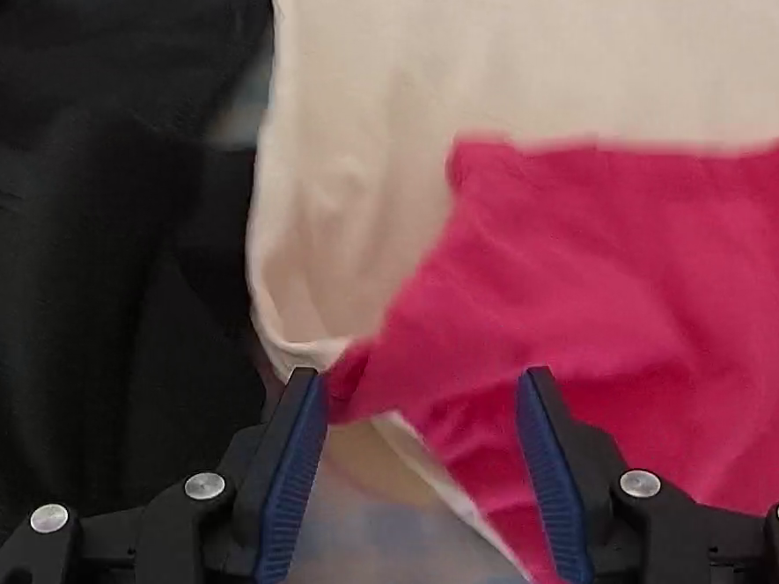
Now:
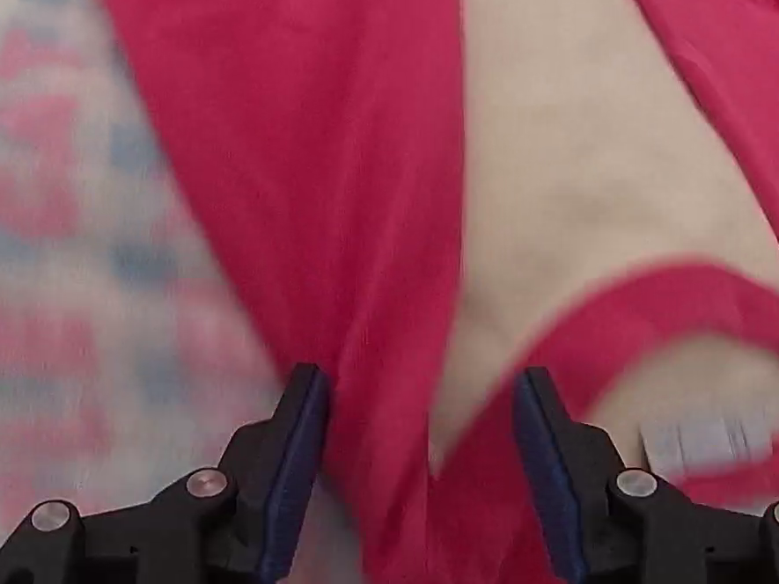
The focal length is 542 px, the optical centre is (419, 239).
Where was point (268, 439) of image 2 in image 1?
on the gripper
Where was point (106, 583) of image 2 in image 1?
on the gripper
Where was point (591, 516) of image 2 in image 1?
on the gripper
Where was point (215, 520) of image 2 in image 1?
on the gripper
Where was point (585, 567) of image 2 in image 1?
on the gripper
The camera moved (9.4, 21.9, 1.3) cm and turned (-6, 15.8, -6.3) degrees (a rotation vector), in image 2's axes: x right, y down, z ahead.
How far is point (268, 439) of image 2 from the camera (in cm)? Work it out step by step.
Same point in image 1: it moves with the camera, so can't triangulate
Depth ≈ 9.0 cm
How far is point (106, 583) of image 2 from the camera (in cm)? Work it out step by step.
Same point in image 1: it moves with the camera, so can't triangulate
Depth ≈ 6.2 cm
